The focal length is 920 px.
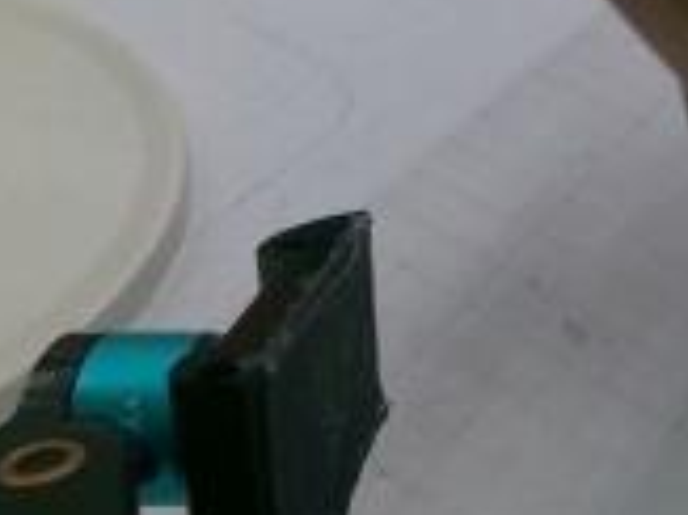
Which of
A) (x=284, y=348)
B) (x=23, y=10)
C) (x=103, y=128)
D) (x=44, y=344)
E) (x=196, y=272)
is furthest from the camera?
(x=23, y=10)

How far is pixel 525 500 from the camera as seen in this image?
22.7 cm

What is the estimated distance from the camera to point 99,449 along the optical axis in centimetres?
7.2

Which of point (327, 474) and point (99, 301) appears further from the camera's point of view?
point (99, 301)

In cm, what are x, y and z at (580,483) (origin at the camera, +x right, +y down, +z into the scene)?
(6.1, 5.8, 23.1)

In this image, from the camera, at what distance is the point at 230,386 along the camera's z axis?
0.073m

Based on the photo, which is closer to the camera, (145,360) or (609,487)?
(145,360)

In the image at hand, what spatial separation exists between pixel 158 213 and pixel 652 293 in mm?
150

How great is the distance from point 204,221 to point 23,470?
22.6 cm

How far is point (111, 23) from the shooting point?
36.6 centimetres

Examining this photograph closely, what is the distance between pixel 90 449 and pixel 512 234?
0.763ft

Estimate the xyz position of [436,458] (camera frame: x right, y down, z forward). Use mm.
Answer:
(24, 51, 236)

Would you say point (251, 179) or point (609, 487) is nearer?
point (609, 487)

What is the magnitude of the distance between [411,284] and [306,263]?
187 millimetres

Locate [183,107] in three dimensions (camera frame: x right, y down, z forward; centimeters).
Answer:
(-5.3, -5.2, 33.3)

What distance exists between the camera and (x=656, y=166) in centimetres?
31.6

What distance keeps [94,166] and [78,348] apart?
21.7 cm

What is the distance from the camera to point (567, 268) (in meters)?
0.282

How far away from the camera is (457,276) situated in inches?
11.00

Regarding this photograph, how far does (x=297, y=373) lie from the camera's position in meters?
0.080

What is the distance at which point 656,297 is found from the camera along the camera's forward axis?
0.273 meters

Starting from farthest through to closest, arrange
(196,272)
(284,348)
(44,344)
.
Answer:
(196,272) > (44,344) > (284,348)

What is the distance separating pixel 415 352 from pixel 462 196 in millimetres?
67
